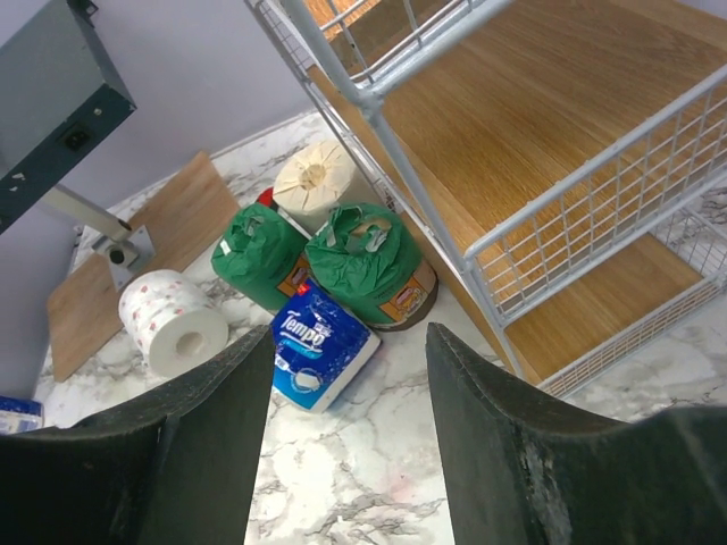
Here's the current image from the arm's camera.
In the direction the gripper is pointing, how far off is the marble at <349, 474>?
6.4 cm

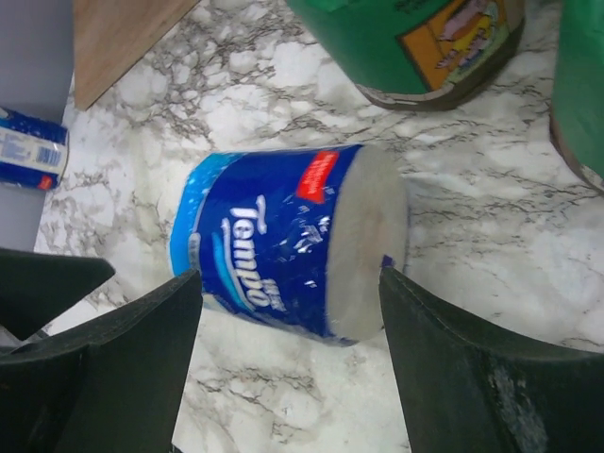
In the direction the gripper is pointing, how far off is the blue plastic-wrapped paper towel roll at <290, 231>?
2.5 cm

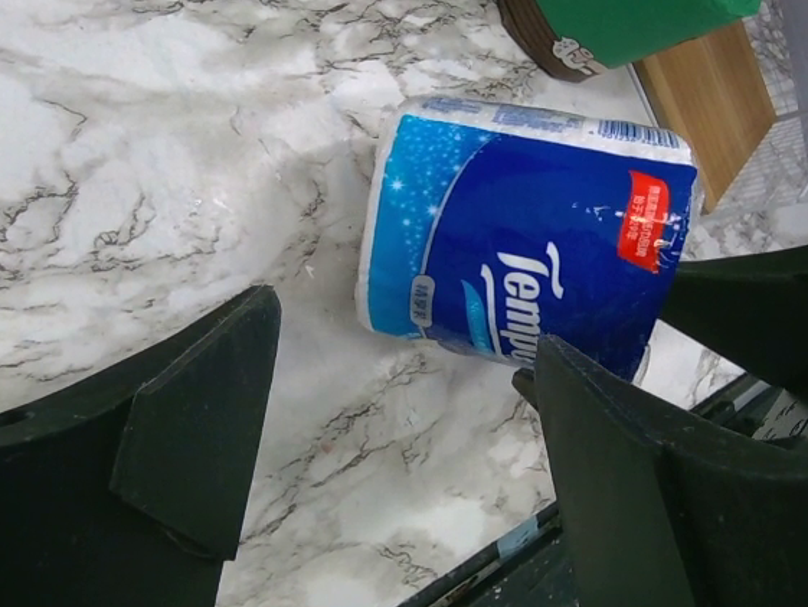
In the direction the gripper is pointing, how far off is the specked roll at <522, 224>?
5.7 cm

